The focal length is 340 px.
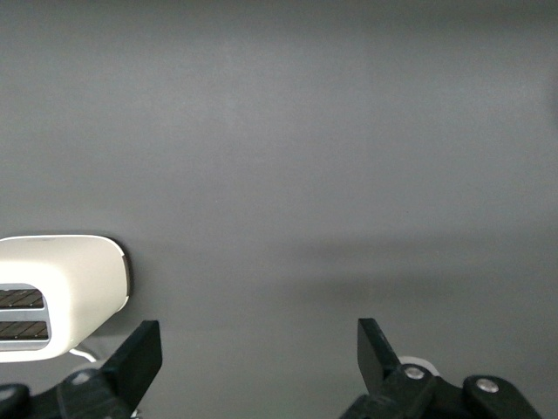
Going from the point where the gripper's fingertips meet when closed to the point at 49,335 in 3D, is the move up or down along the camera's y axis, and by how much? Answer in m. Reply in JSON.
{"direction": "down", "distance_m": 0.090}

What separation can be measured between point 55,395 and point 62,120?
1.799ft

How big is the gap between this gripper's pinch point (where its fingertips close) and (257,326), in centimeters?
43.6

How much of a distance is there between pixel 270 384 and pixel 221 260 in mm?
241

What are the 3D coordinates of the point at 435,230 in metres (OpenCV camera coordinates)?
(0.250, 0.029, 0.547)

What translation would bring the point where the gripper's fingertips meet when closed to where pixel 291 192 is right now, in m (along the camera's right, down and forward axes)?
(0.026, -0.095, 0.377)

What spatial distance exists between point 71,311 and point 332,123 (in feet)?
1.450

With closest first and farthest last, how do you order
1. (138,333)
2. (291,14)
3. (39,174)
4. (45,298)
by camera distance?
1. (138,333)
2. (45,298)
3. (291,14)
4. (39,174)

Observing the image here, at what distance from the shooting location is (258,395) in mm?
600

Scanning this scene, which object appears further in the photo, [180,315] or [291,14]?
[180,315]

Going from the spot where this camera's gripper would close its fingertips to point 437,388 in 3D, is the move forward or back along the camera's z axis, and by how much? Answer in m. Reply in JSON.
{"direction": "back", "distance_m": 0.063}

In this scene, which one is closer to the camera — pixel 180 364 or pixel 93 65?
pixel 93 65

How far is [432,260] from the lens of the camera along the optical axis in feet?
1.819

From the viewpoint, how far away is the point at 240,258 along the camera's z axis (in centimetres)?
56.0

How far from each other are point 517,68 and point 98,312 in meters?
0.711

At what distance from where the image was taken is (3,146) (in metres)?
0.539

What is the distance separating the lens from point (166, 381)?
0.599 metres

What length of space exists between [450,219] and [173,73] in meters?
0.494

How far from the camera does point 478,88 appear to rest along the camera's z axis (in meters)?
0.511

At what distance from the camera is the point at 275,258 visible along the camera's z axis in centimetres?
55.9

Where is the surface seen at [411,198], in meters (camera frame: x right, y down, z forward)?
(0.208, -0.023, 0.539)

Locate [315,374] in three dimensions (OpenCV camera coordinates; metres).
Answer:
(0.059, 0.282, 0.591)

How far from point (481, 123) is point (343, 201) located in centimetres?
24.4

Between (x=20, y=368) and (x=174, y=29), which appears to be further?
(x=20, y=368)

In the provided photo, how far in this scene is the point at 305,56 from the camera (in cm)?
50.8

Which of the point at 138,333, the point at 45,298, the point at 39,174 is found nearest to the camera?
the point at 138,333

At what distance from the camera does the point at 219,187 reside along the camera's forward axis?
543mm
